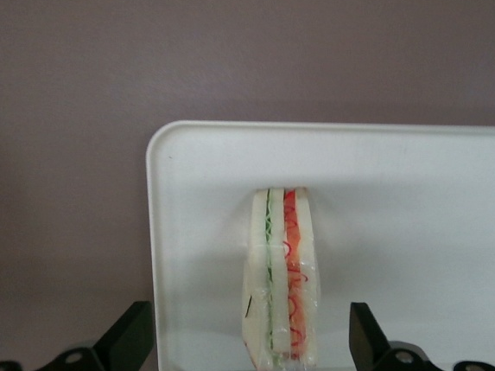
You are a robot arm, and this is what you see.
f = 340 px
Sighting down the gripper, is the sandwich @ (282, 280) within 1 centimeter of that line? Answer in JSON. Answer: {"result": false}
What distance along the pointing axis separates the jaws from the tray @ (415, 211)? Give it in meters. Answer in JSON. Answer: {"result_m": 0.162}
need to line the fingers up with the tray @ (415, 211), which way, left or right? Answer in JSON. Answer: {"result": "right"}
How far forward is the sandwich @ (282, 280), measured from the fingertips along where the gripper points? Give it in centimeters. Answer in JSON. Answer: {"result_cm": 7.4}
